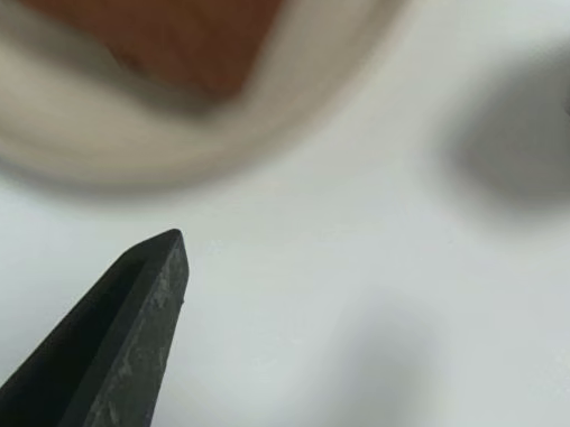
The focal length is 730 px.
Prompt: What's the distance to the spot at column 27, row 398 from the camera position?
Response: Roughly 8.7cm from the viewpoint.

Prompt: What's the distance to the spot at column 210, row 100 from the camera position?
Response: Roughly 26.9cm from the viewpoint.

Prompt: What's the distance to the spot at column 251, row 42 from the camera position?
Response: Roughly 24.4cm from the viewpoint.

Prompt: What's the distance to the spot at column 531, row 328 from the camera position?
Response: Roughly 23.7cm from the viewpoint.

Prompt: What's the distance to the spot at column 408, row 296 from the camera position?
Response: Roughly 24.9cm from the viewpoint.

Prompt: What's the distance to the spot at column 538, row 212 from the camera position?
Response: Roughly 23.9cm from the viewpoint.

